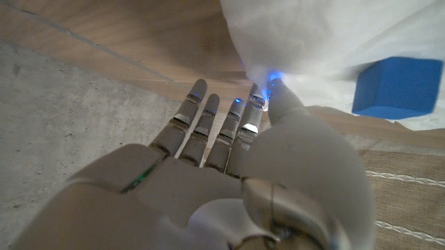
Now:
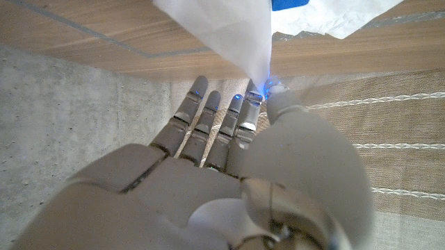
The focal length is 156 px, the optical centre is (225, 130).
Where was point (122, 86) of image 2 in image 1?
[170, 110]
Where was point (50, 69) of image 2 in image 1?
[119, 91]
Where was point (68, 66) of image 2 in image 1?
[133, 90]
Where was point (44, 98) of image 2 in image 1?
[108, 115]
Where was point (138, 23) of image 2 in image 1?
[208, 80]
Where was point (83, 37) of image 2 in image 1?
[156, 78]
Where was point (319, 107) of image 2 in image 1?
[374, 174]
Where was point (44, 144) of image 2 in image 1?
[98, 155]
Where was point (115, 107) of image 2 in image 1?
[160, 128]
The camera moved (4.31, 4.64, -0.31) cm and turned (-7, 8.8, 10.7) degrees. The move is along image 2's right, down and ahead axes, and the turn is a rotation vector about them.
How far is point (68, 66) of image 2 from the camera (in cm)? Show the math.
Same point in image 1: (133, 90)
Lens distortion: small, but non-square pixels can throw off triangulation
Depth ≈ 37.8 cm
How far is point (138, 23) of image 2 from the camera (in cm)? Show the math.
Same point in image 1: (208, 80)
Lens distortion: small, but non-square pixels can throw off triangulation
Depth ≈ 19.7 cm
